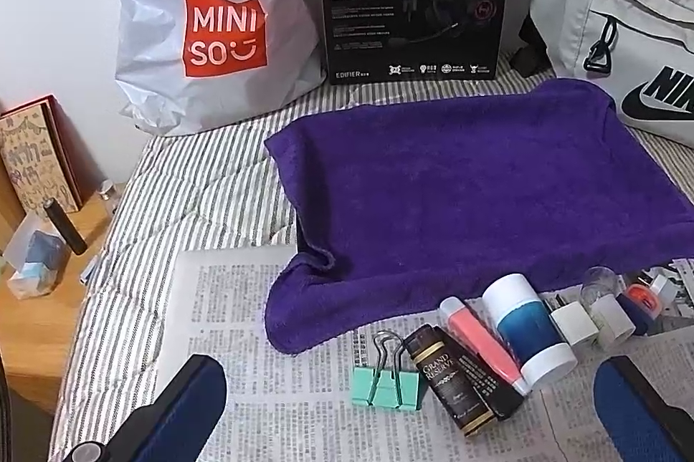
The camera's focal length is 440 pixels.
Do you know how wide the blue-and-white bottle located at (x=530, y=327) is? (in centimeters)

3.5 centimeters

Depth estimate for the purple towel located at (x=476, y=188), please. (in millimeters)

394 millimeters

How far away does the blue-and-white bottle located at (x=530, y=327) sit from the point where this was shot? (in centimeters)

27.0 centimeters

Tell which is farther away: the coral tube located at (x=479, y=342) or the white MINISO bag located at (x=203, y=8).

the white MINISO bag

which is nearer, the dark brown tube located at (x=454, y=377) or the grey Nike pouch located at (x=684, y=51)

the dark brown tube

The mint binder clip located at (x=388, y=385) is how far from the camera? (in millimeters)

270 millimeters

